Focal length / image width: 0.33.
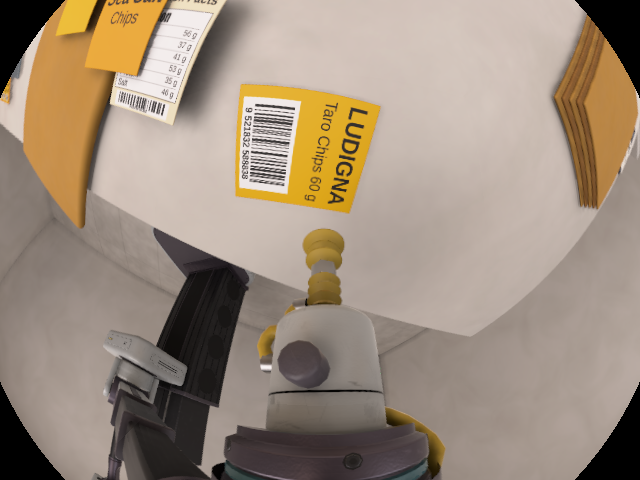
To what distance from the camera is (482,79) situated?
136 mm

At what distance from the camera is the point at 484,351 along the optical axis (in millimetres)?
1276

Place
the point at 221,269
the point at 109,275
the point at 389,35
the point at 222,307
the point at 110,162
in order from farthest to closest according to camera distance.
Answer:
1. the point at 109,275
2. the point at 221,269
3. the point at 222,307
4. the point at 110,162
5. the point at 389,35

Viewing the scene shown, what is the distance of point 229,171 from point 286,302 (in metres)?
1.533

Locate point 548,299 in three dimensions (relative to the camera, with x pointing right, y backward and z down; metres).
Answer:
(1.816, -0.910, 0.473)

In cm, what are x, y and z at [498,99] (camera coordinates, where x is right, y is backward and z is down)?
(21.2, -14.6, -16.7)

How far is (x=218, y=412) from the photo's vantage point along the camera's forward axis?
45.11 inches

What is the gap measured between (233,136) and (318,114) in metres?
0.092

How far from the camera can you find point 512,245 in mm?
287

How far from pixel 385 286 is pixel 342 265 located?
9.5 centimetres

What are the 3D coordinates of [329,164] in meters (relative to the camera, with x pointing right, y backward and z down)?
(0.010, -0.213, -0.080)

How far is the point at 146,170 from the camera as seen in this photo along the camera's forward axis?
0.674ft

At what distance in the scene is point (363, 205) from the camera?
0.808 ft

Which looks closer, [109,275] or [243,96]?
[243,96]

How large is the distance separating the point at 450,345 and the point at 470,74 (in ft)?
7.361

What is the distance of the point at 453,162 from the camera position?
20.5cm

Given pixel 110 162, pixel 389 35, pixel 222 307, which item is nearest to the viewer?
pixel 389 35

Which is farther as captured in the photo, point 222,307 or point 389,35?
point 222,307

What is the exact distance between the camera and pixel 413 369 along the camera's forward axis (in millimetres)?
1872

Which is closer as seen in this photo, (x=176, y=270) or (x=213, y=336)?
(x=213, y=336)

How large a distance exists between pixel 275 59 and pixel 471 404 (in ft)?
7.557

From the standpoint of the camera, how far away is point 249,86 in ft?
0.520

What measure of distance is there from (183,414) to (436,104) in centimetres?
101.7
